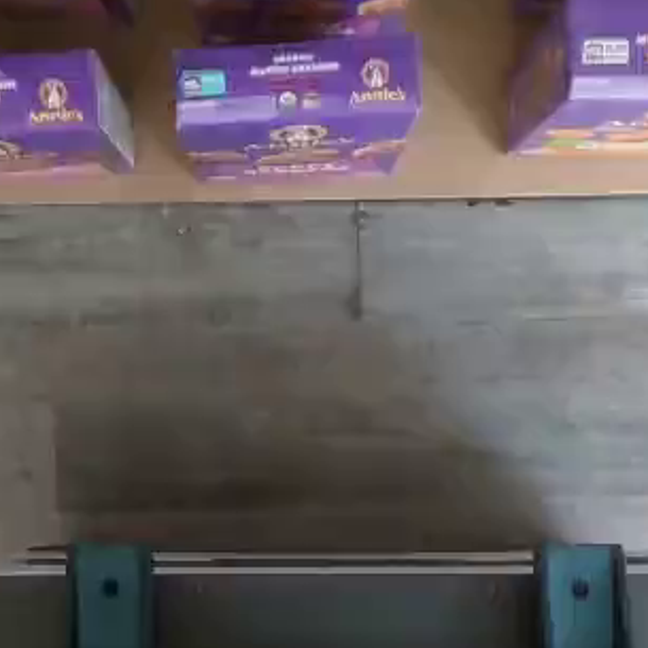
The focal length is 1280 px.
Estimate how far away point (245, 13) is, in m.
0.833
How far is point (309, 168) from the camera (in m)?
0.879
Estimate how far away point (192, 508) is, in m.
1.002
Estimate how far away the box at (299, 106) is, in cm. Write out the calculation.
Actual size ≈ 13.6 cm
Opposite edges: (177, 110), (419, 103)
Size in the image = √((419 - 177)² + (110 - 103)²) = 242 px
Depth = focal length · actual size / size in the image = 1280 · 13.6 / 242 = 71.9 cm
